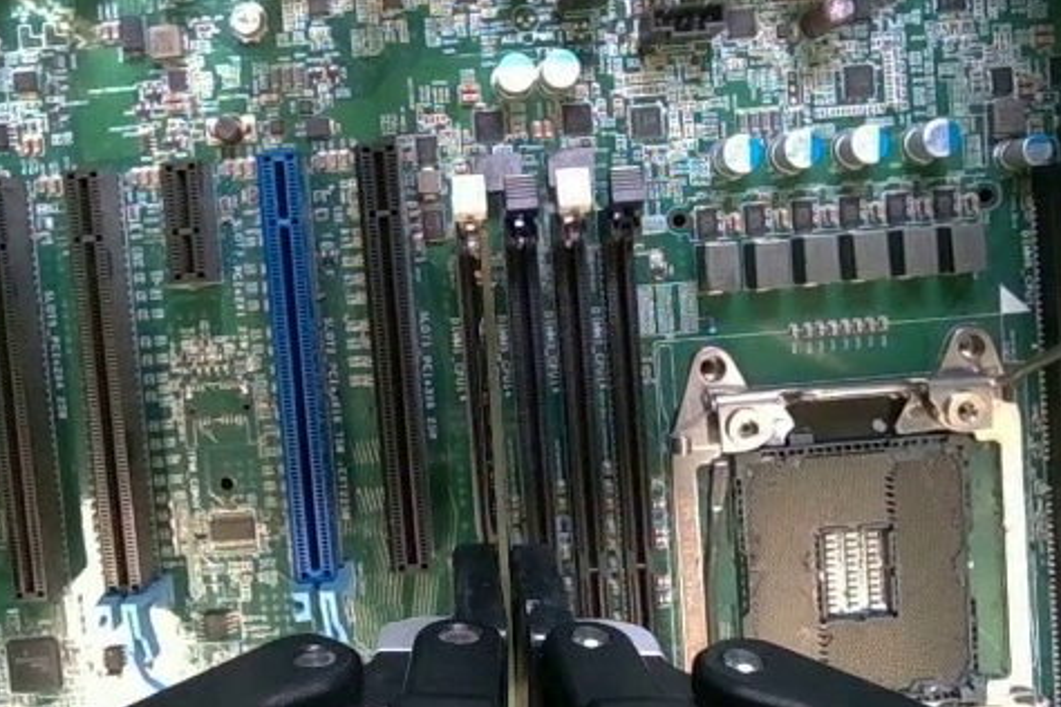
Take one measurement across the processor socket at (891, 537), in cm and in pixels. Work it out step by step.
True size: about 7.8 cm
Opposite edges: (674, 549), (1027, 530)
Size in the image = sqrt((1027 - 674)^2 + (549 - 530)^2) = 354 px
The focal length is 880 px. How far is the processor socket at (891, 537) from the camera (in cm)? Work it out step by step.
Depth = focal length * true size / size in the image = 880 * 7.8 / 354 = 19.4 cm
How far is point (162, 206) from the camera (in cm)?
19.3
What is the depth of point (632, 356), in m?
0.19
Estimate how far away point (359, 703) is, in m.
0.10
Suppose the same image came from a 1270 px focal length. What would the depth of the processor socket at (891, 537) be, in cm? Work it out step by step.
Depth = focal length * true size / size in the image = 1270 * 7.8 / 354 = 28.0 cm
